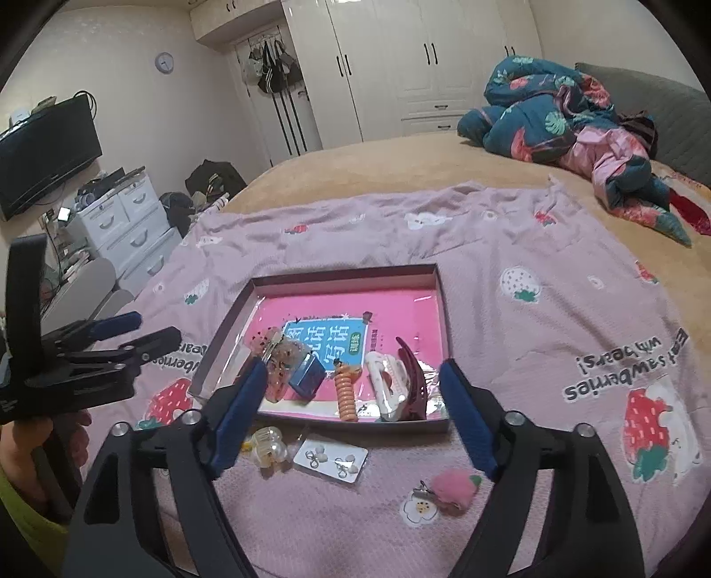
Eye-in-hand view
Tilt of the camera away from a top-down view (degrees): 50
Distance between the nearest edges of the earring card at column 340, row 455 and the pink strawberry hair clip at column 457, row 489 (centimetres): 5.3
